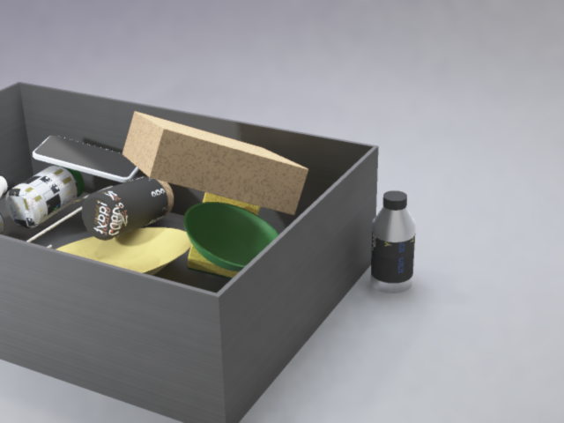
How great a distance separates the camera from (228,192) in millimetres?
1047

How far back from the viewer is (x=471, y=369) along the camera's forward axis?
103.7 cm

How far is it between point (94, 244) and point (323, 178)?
333 mm

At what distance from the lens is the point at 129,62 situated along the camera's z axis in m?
2.059

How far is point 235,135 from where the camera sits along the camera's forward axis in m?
1.272

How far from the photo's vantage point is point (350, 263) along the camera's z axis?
3.847ft

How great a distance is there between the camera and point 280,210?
1.073 m

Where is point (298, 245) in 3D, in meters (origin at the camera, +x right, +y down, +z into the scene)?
(0.018, 0.037, 1.011)

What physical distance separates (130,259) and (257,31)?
45.41 inches

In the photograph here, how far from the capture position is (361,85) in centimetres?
189.2

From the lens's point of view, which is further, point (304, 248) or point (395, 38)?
point (395, 38)

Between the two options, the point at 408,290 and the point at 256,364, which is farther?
the point at 408,290

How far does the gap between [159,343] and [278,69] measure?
3.809 ft

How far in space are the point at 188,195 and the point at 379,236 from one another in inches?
13.23

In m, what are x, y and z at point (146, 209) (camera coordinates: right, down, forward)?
(-0.188, -0.003, 1.274)

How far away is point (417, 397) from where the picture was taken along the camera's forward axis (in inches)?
39.19

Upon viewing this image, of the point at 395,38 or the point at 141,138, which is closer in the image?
the point at 141,138

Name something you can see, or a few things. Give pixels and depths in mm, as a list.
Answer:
- box (213, 164): 1034 mm
- bottle (393, 245): 1150 mm
